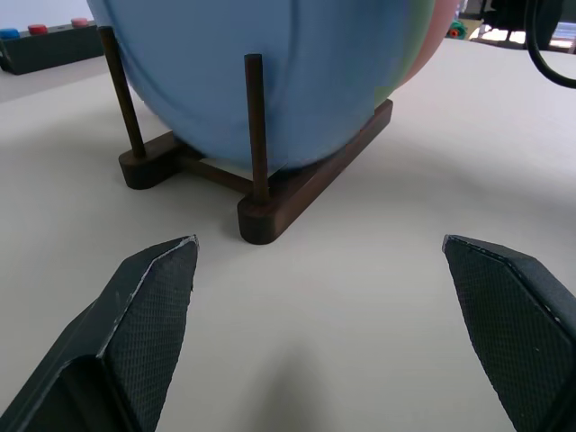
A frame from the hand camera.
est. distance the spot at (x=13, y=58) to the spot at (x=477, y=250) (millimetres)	576
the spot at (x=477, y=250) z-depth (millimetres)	85
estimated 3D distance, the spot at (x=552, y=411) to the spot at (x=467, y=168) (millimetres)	236
